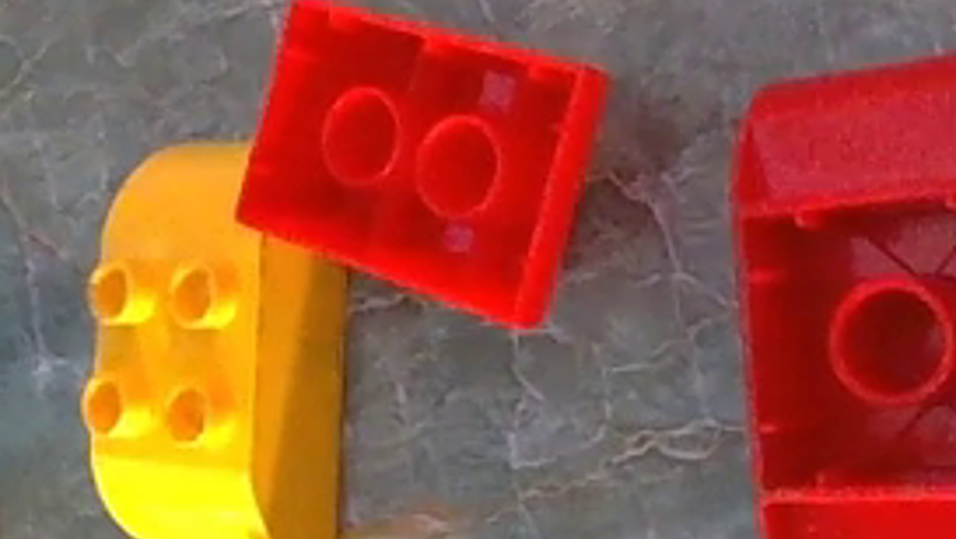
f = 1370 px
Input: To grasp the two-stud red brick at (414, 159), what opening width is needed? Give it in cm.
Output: 3.1
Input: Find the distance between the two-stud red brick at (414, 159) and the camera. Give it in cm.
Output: 17.2
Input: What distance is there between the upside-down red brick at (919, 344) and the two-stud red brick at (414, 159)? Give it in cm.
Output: 6.7
